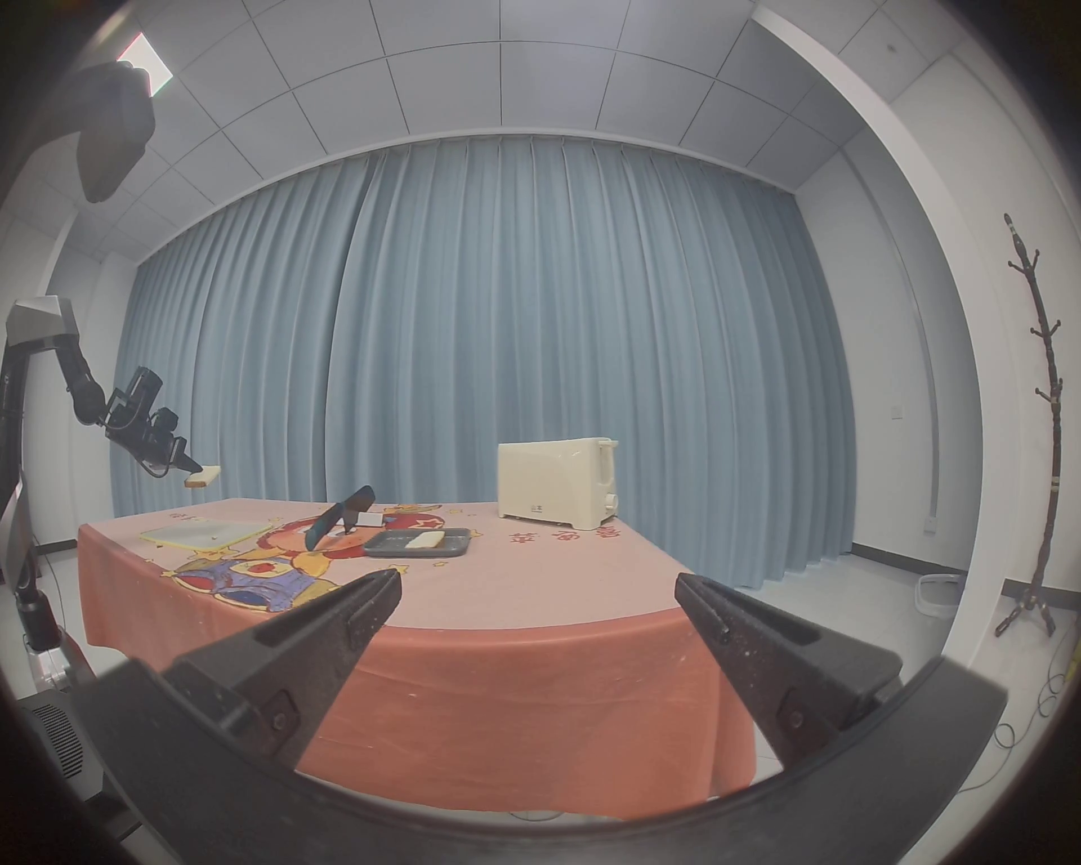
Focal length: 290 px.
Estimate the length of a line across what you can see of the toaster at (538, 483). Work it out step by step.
Real size ~ 23.7 cm
Opposite edges: (497, 483), (615, 483)
Size in the image = 615 - 497 = 118 px
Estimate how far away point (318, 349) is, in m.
1.21
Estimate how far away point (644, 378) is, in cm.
135.4
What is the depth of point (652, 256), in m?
1.37
